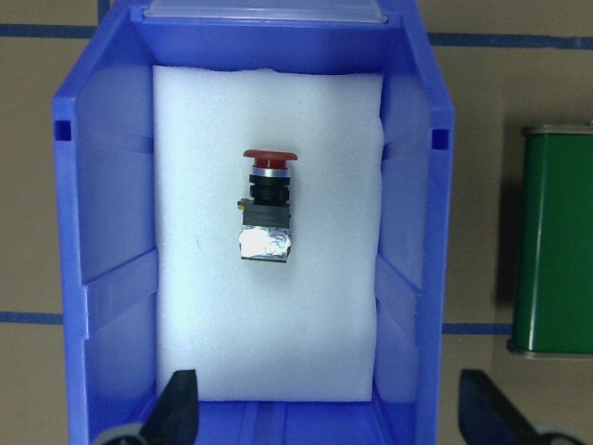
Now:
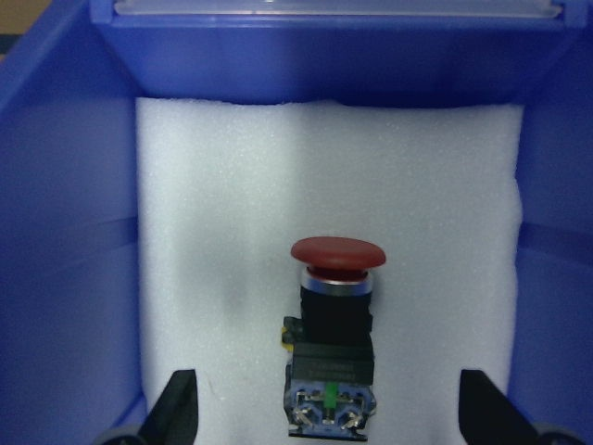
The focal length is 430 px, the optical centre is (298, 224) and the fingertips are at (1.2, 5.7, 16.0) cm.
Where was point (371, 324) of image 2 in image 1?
[288, 195]
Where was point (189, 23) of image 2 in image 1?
[184, 22]
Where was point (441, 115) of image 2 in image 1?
[335, 79]
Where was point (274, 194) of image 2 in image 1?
[235, 125]
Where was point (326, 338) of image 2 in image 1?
[262, 202]
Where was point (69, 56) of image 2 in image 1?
[120, 40]
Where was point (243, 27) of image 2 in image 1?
[215, 25]
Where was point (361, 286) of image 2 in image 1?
[283, 172]
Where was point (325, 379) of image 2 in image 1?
[261, 225]
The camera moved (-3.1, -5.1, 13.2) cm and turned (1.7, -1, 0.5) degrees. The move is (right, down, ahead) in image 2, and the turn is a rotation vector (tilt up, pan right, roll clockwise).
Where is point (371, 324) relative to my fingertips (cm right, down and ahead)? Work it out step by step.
Same point in image 1: (288, 195)
Lens distortion: small
Without the rotation = (288, 195) rotated by (-1.7, 1, -0.5) degrees = (295, 208)
Shift in y = 208 − 324 = -116 px
Pixels from centre = 208 − 224 = -16 px
Depth = (focal length × move down − pixels from centre × move ahead) ÷ shift = (430 × (-5.1) − (-16) × 13.2) ÷ (-116) = (-2193 − (-211.2)) ÷ (-116) = -1981.8 ÷ (-116) = 17.1 cm
Right of the camera = (x − centre x) × depth ÷ focal length = (371 − 298) × 17.1 ÷ 430 = 2.9 cm
Down from the camera = (y − centre y) × depth ÷ focal length = (324 − 224) × 17.1 ÷ 430 = 4.0 cm
From the fingertips = (right, down, depth) − fingertips = (2.9, 4.0, 17.1) − (1.2, 5.7, 16.0) = (1.7, -1.7, 1.1) cm
If I closed now, would that point be between the fingertips? maybe
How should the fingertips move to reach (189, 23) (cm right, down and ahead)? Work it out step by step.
Same point in image 1: (184, 22)
Lens distortion: small
Without the rotation = (184, 22) rotated by (-1.7, 1, -0.5) degrees = (192, 39)
Shift in y = 39 − 23 = 16 px
Pixels from centre = 39 − 224 = -185 px
Depth = (focal length × move down − pixels from centre × move ahead) ÷ shift = (430 × (-5.1) − (-185) × 13.2) ÷ 16 = (-2193 − (-2442)) ÷ 16 = 249 ÷ 16 = 15.6 cm
Right of the camera = (x − centre x) × depth ÷ focal length = (189 − 298) × 15.6 ÷ 430 = -4.0 cm
Down from the camera = (y − centre y) × depth ÷ focal length = (23 − 224) × 15.6 ÷ 430 = -7.3 cm
From the fingertips = (right, down, depth) − fingertips = (-4.0, -7.3, 15.6) − (1.2, 5.7, 16.0) = (-5.2, -13.0, -0.4) cm
If I closed now, would that point be between the fingertips? no
